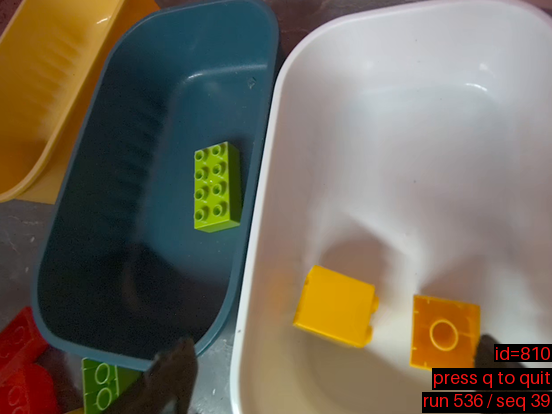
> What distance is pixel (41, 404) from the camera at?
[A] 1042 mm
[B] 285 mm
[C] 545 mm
B
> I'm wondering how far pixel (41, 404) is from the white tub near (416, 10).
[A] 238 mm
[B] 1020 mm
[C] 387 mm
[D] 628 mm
C
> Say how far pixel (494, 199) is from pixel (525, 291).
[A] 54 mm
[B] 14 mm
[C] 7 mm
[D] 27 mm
A
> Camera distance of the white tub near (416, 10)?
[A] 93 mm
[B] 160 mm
B
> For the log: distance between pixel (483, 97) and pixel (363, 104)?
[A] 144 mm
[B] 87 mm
B
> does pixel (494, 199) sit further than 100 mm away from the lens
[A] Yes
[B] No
A
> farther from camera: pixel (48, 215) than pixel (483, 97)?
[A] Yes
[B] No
A
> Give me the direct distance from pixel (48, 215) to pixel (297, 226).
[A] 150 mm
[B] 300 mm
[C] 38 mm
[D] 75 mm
B
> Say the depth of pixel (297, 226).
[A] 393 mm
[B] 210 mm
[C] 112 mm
B
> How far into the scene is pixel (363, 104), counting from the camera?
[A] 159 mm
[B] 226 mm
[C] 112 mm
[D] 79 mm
B
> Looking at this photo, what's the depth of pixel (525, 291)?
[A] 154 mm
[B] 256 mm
A
